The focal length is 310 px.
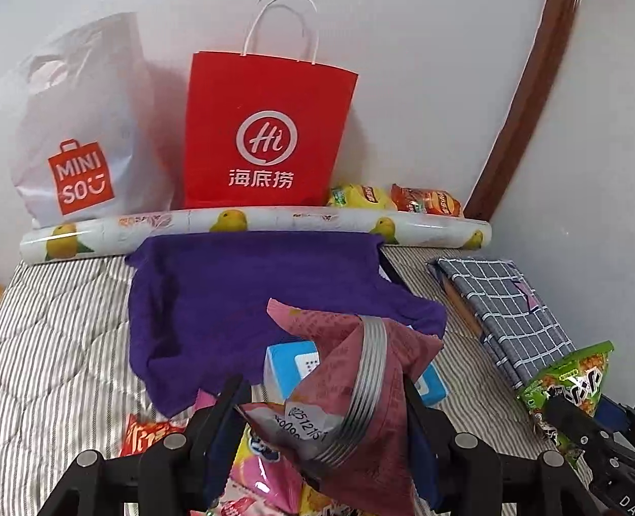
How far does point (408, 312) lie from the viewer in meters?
0.385

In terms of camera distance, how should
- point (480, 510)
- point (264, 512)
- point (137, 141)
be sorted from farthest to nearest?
point (137, 141)
point (264, 512)
point (480, 510)

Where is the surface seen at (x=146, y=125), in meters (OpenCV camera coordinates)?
(-0.227, -0.186, 0.349)

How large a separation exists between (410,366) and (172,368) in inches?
8.57

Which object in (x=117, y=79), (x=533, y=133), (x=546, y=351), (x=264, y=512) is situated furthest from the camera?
(x=533, y=133)

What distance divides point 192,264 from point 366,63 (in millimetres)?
446

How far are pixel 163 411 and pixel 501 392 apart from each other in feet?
1.333

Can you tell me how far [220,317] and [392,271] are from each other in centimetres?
24.7

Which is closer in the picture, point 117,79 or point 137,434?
point 137,434

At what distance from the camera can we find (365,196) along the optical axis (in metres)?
0.577

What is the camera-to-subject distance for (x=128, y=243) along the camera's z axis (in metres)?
0.367

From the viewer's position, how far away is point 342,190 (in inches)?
22.20

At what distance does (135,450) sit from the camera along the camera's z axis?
18.5 cm

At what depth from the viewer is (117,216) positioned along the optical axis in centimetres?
36.7

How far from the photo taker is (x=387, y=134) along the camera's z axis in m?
0.589

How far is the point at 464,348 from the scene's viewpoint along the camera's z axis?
39.3 cm

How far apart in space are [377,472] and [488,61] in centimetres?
75.2

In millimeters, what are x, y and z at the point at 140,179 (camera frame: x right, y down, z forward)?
(-239, -114, 369)

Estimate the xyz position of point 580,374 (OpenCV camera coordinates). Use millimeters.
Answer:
(162, 64, 130)

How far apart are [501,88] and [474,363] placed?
618 mm

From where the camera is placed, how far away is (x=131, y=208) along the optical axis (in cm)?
37.8

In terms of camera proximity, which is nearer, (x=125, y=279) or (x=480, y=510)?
(x=480, y=510)

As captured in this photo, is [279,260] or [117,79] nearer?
[117,79]
